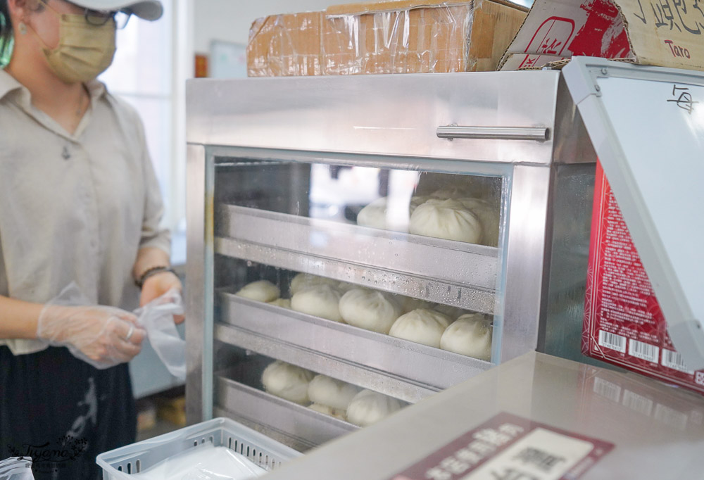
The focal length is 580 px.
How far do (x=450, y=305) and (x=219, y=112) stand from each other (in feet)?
1.76

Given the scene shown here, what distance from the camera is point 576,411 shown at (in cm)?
56

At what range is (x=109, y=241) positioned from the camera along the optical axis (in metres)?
1.73

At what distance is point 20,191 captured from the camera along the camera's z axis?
1509mm

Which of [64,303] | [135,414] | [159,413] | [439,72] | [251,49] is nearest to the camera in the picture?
[439,72]

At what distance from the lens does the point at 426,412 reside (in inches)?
21.2

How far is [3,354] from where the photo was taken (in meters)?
1.57

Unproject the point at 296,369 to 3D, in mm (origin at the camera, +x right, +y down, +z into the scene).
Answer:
(-106, 249, 1114)

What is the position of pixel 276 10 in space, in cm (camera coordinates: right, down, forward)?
(-52, -158, 399)

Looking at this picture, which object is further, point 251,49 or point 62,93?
point 62,93

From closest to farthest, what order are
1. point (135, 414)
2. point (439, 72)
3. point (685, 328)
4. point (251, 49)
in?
point (685, 328) → point (439, 72) → point (251, 49) → point (135, 414)

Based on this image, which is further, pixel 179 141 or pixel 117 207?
pixel 179 141

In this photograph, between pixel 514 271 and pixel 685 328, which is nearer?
pixel 685 328

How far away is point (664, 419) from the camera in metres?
0.56

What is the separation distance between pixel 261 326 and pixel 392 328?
26 centimetres

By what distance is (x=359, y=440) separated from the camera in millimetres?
484

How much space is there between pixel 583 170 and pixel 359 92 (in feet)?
1.08

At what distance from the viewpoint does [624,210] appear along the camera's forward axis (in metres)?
0.56

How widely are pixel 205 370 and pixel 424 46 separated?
72 cm

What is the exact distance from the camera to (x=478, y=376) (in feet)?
2.07

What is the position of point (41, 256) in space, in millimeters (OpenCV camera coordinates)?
(-822, 44, 1537)

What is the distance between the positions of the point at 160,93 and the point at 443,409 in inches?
140

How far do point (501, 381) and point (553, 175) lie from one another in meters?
0.25
